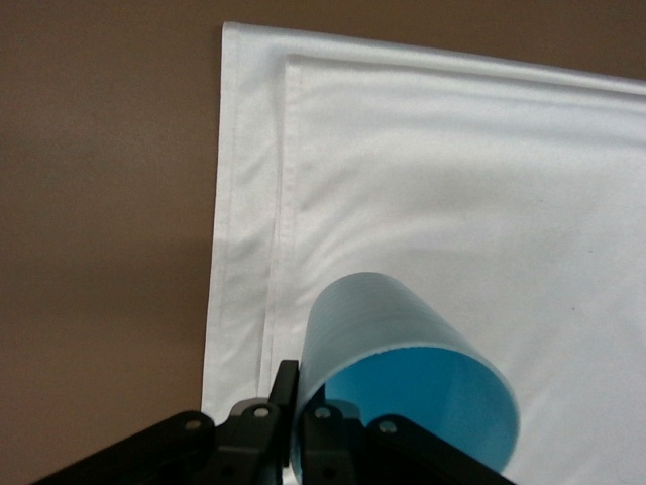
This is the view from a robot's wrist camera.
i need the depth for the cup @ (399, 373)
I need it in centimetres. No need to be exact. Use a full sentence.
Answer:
The depth of the cup @ (399, 373) is 20 centimeters.
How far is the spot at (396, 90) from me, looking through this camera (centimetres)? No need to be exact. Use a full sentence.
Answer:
The depth at the spot at (396, 90) is 26 centimeters.
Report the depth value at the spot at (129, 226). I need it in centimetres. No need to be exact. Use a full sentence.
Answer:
The photo places the spot at (129, 226) at a depth of 27 centimeters.
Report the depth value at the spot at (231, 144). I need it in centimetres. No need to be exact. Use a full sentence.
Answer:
From the lens, the spot at (231, 144) is about 26 centimeters away.
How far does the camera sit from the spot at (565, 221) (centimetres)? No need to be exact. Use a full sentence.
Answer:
The camera sees the spot at (565, 221) at a depth of 30 centimeters.
